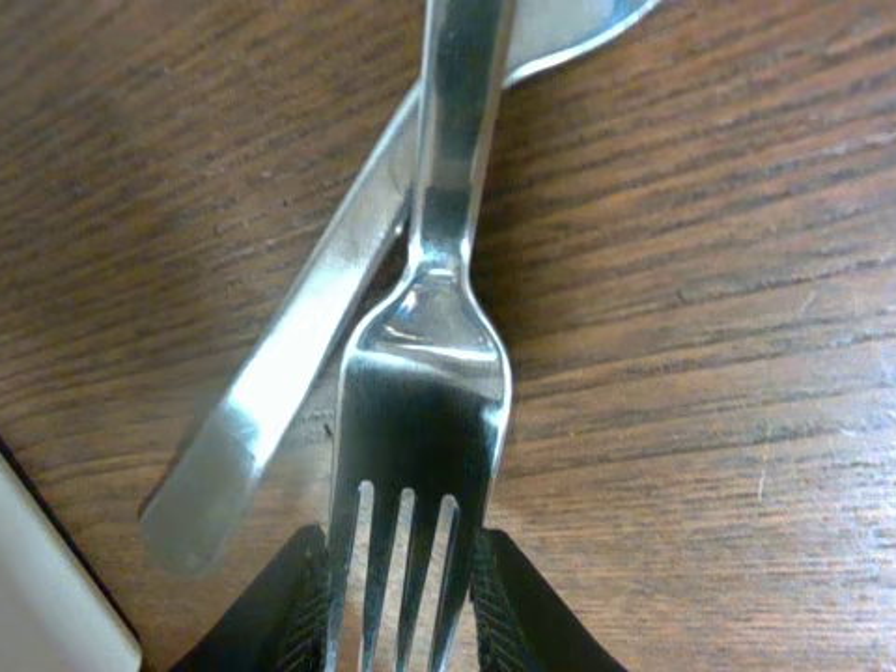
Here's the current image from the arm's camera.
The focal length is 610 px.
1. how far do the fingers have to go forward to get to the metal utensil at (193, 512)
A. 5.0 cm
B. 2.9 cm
B
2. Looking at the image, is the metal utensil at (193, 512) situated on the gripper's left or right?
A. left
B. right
A
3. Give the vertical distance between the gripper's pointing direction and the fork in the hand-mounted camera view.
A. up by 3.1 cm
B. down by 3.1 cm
A
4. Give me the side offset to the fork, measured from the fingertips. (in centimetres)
right by 0.4 cm
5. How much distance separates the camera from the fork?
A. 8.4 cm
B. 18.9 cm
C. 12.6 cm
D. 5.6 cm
A
